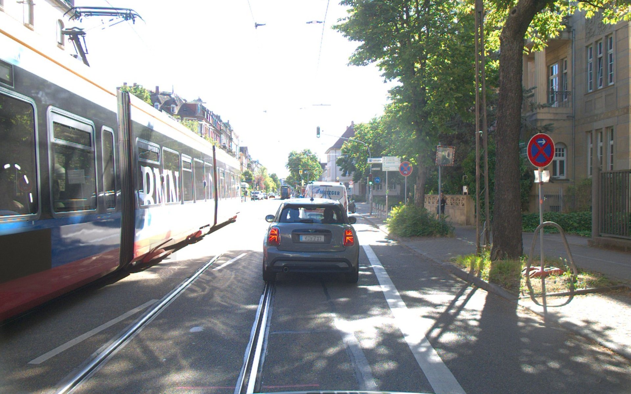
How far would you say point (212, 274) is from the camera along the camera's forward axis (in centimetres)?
1018

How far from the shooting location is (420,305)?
24.9 ft

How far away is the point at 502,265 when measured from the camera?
10.1 m

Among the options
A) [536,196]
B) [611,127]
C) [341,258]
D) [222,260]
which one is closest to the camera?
[341,258]

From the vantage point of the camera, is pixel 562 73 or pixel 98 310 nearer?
pixel 98 310

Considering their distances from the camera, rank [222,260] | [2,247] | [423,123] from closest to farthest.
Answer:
[2,247]
[222,260]
[423,123]

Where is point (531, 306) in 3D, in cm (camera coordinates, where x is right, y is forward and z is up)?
(316, 795, -161)

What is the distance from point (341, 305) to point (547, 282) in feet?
11.8

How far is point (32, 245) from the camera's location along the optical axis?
5.68 metres

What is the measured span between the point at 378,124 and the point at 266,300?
171 ft

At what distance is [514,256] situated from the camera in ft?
35.8

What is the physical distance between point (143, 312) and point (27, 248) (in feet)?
5.64

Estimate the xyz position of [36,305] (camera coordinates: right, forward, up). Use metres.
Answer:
(-3.36, 6.28, -1.26)

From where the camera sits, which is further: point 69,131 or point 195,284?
point 195,284

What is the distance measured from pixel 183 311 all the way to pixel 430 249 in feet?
33.3

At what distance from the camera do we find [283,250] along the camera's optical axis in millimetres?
8899

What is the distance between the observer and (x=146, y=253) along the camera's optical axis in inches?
407

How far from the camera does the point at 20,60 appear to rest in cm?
557

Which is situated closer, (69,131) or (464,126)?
(69,131)

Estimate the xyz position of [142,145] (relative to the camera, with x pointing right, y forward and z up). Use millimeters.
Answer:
(-3446, 10242, 880)

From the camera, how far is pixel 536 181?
27.1 meters

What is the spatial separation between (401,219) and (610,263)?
34.0 feet

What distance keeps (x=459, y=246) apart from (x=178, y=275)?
9.16 metres
